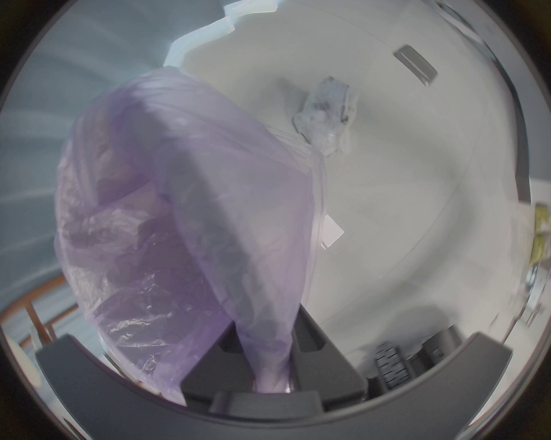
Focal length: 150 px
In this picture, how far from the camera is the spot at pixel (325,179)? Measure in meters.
0.252 meters
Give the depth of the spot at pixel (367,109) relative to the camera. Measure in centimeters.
21.6 centimeters
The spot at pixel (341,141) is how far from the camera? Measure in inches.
7.7 inches
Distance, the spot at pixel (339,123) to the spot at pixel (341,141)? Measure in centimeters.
3.1 centimeters
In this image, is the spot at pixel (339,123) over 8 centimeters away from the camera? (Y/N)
Y
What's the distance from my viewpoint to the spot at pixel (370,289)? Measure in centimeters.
27.7 centimeters
